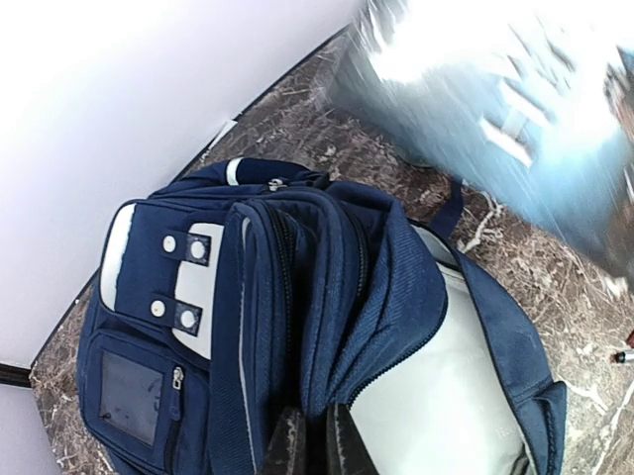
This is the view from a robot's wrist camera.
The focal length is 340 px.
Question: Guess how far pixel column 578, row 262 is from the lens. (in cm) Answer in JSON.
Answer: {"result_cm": 26.3}

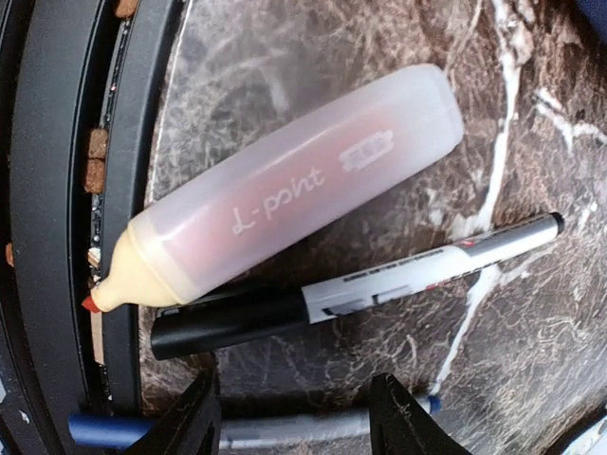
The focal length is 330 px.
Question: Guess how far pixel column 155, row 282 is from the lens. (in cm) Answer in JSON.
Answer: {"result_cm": 6.5}

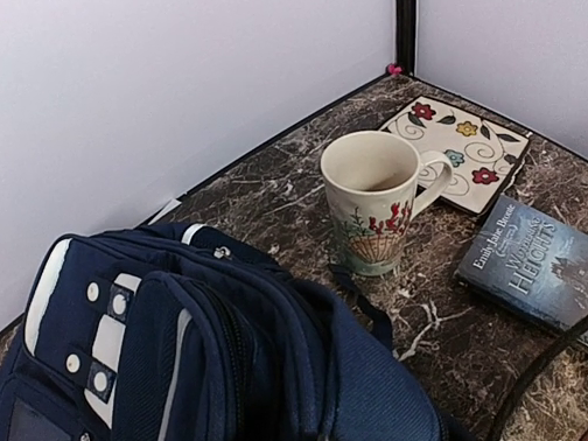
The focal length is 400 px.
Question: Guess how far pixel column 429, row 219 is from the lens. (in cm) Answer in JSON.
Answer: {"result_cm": 48.1}

